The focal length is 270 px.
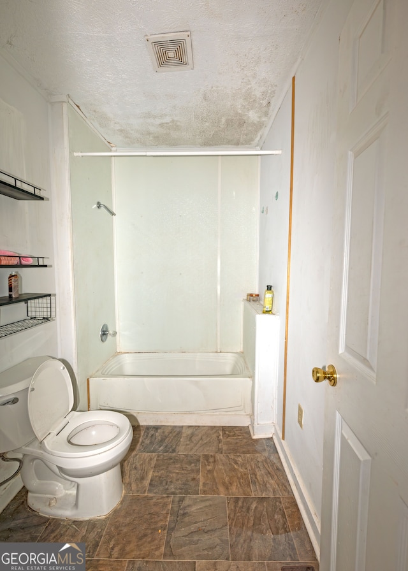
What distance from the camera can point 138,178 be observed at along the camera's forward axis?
279cm

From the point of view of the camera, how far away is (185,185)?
2.80 m

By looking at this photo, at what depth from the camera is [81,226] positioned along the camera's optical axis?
2.14 meters

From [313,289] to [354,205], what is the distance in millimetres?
648

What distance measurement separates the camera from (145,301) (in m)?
2.91

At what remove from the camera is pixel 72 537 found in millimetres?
1352

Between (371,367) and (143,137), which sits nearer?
(371,367)

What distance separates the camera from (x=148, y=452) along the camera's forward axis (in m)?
1.98

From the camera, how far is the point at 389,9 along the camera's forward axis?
0.59 meters

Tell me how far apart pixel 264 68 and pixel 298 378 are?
1852 mm

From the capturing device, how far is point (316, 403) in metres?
1.30

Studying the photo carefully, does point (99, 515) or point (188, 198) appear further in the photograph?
point (188, 198)

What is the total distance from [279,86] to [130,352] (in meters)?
2.66

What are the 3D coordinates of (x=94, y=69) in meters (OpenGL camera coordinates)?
(-0.66, 1.30, -1.63)

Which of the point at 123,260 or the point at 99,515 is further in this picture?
the point at 123,260

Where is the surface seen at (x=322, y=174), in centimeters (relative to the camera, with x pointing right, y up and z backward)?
(54, 50, -123)

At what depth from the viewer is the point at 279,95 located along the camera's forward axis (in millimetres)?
1890

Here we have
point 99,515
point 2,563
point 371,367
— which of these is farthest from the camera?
point 99,515

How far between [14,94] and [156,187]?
1383 mm

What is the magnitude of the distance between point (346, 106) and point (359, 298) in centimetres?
57

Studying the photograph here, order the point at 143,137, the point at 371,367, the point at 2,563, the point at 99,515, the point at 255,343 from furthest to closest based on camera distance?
the point at 143,137 > the point at 255,343 > the point at 99,515 > the point at 2,563 > the point at 371,367

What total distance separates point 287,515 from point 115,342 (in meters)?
2.11

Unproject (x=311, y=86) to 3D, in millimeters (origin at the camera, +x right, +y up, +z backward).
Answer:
(540, 1002, -1367)
